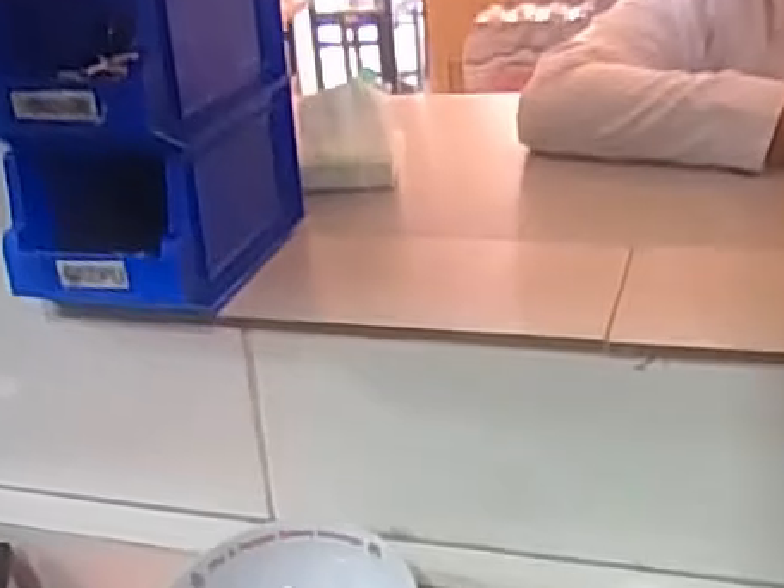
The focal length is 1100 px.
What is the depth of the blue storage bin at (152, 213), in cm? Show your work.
Endpoints: (3, 256), (301, 185)
Physical span: about 21.9 cm
Span in pixels = sqrt((301 - 3)^2 + (256 - 185)^2) = 306 px
Distance from the camera = focal length * physical span / span in pixels = 1100 * 21.9 / 306 = 78.7 cm
